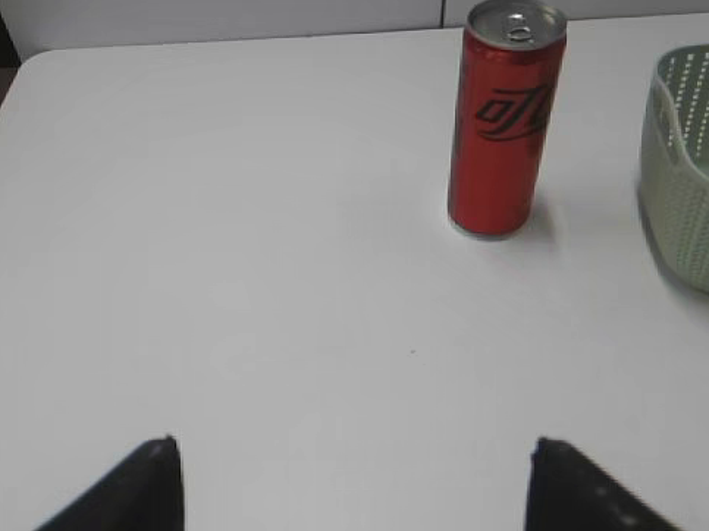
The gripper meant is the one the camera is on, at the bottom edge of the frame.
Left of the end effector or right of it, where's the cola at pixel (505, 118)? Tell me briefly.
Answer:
Right, I think.
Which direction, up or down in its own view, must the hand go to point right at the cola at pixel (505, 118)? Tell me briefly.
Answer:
Up, in its own frame.
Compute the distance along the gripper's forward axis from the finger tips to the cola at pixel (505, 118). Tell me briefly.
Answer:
Around 32.4 cm to go.
